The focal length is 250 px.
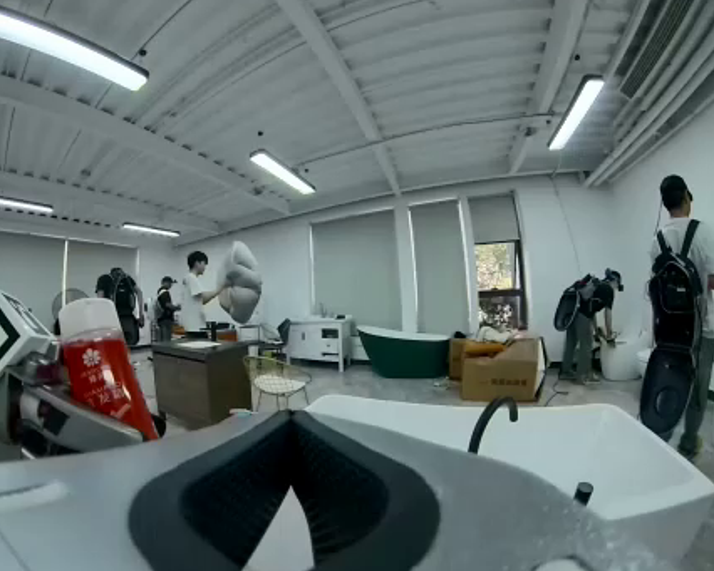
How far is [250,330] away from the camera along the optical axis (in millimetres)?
4317

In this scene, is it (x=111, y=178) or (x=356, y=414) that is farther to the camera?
(x=111, y=178)

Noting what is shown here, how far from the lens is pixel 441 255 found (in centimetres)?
383.9

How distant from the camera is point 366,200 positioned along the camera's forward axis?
13.505 ft

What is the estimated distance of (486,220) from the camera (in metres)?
3.68

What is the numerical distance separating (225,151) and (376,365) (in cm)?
329.8

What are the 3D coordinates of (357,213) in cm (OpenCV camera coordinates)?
(3.6, -118.6, 417.5)

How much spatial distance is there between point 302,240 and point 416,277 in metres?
2.04

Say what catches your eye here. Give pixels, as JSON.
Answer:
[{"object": "bathtub", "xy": [594, 457]}, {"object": "bottle", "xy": [103, 377]}]

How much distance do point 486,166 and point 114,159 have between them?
187.75 inches

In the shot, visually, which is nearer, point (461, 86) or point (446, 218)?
point (461, 86)

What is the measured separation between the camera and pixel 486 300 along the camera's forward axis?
3.78 meters

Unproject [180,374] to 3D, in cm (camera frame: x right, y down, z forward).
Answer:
(-131.5, 68.7, 155.5)

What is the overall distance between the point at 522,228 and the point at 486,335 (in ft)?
6.15

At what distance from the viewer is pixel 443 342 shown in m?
3.22

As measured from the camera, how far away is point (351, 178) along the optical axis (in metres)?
3.62

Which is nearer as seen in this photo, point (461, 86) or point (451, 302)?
point (461, 86)

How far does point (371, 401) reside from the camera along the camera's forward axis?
1271 millimetres
